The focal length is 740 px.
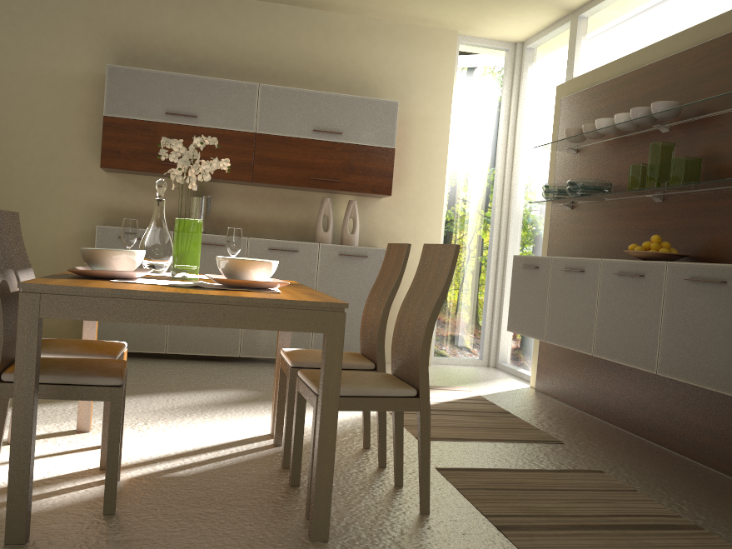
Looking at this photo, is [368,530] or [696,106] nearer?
[368,530]

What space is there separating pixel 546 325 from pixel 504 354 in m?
1.89

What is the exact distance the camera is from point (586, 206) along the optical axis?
17.0 ft

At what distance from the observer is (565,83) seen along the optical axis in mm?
5713

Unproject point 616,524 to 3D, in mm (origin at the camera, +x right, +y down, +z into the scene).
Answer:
(954, 951, 2802)

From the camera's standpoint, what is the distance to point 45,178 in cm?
589

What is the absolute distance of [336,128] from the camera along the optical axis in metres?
6.04

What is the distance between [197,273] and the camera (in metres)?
3.03

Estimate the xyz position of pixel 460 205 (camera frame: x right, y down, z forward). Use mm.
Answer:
(871, -633, 6790)

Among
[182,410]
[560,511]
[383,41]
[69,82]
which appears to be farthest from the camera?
[383,41]

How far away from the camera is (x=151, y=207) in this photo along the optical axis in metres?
6.08

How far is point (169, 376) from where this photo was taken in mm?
5144

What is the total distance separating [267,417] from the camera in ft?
13.5

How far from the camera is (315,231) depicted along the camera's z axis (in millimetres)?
6388

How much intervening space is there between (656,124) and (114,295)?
3.32 metres

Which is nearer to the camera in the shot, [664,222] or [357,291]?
[664,222]

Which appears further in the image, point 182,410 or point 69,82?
point 69,82

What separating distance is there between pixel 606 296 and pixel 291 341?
2730 millimetres

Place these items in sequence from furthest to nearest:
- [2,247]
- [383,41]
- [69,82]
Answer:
[383,41] → [69,82] → [2,247]

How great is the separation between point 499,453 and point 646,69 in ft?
8.41

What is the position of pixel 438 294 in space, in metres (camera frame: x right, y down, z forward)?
(0.27, 0.07, 2.74)

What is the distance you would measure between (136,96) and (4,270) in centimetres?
343

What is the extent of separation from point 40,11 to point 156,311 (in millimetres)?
4593
